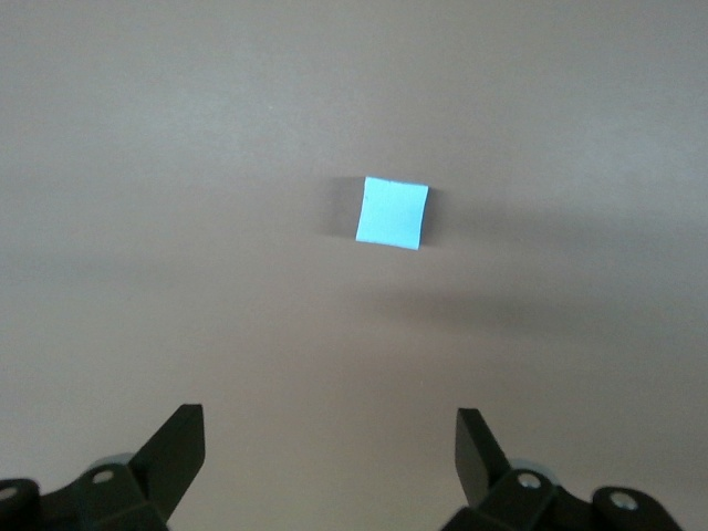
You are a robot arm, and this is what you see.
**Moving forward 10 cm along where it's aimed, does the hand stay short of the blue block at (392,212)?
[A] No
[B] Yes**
[B] Yes

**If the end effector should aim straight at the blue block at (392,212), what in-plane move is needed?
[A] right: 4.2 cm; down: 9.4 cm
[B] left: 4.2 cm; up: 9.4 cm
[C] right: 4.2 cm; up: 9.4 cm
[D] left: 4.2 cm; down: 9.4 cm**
[C] right: 4.2 cm; up: 9.4 cm

